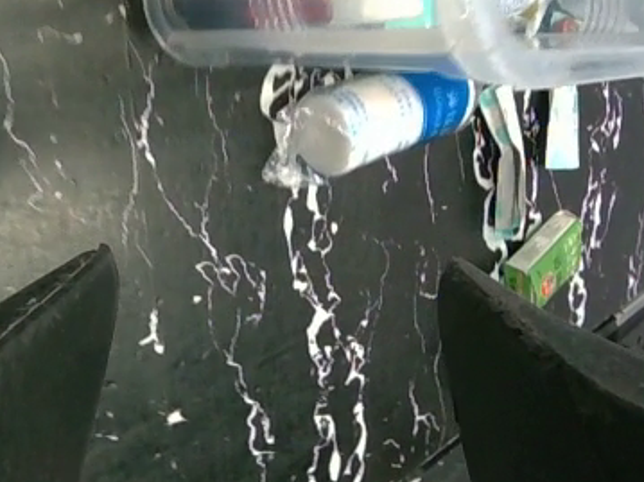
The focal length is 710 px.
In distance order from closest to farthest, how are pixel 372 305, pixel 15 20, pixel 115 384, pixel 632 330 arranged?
pixel 15 20 → pixel 115 384 → pixel 372 305 → pixel 632 330

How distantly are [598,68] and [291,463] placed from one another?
206 millimetres

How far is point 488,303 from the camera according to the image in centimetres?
11.6

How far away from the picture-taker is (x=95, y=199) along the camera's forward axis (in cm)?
21.1

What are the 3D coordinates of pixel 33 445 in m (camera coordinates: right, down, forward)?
(-0.042, 0.030, 0.103)

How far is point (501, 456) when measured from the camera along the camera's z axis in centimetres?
10.9

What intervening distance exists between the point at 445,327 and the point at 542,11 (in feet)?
0.665

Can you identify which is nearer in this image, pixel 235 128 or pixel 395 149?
pixel 235 128

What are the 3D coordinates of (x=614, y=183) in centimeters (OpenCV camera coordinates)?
(20.2, -4.1, 49.6)

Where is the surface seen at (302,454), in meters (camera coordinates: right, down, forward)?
(-0.009, 0.090, 0.306)

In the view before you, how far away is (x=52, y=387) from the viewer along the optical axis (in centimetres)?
11.1

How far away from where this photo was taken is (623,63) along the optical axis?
0.176 metres

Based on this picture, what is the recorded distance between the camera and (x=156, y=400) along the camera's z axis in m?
0.244

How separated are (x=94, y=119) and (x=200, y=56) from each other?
0.124ft

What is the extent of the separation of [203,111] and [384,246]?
4.69 inches

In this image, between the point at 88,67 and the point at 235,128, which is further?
the point at 235,128

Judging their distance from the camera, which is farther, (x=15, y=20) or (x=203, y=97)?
(x=203, y=97)

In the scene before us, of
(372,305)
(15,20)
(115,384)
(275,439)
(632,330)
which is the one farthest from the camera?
(632,330)

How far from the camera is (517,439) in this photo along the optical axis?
0.101m

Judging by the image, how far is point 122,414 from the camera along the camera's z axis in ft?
0.770

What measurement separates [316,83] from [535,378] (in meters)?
0.196

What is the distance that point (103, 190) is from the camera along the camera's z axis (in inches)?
8.38
